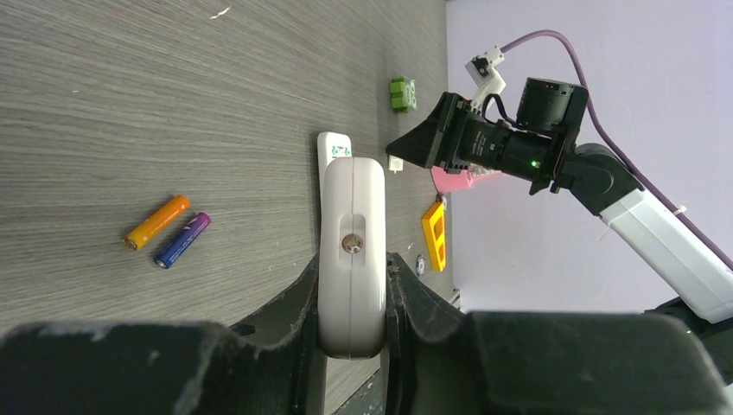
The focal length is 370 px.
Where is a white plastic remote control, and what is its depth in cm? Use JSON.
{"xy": [352, 261], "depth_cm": 9.6}
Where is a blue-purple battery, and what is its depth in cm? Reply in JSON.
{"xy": [200, 222], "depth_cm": 24.6}
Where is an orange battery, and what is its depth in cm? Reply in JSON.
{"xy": [163, 216], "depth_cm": 22.3}
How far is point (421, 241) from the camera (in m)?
0.68
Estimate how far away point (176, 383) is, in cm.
3.1
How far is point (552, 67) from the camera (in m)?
0.81
